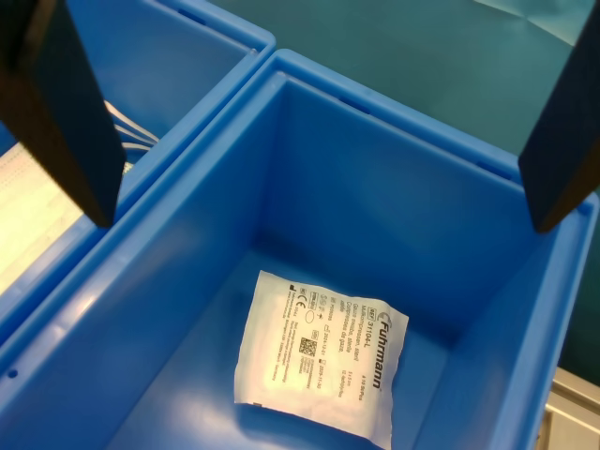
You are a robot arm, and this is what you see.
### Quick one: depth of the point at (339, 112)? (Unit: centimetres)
26.0 cm

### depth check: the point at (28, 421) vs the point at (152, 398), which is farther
The point at (152, 398)

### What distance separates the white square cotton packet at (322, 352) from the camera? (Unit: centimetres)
28.1 cm

